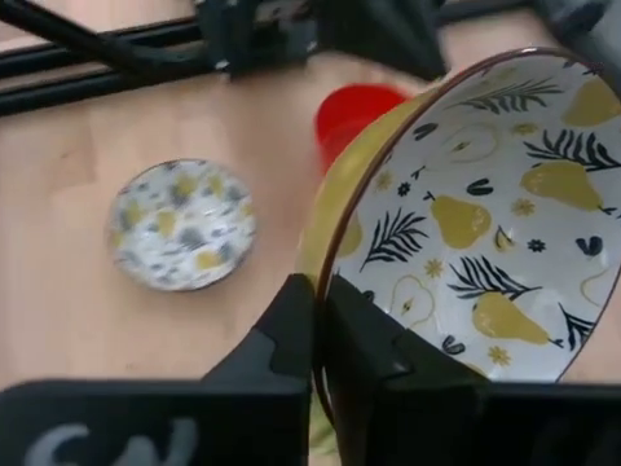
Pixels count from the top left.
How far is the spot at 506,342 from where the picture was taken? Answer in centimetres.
17.2 cm.
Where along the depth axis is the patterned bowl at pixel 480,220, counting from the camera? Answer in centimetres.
17.2 cm.
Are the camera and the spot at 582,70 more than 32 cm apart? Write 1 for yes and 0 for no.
0
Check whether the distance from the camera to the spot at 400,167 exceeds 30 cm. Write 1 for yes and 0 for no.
0
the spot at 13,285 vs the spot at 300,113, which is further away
The spot at 300,113.
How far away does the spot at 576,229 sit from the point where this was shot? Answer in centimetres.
17.0 cm.
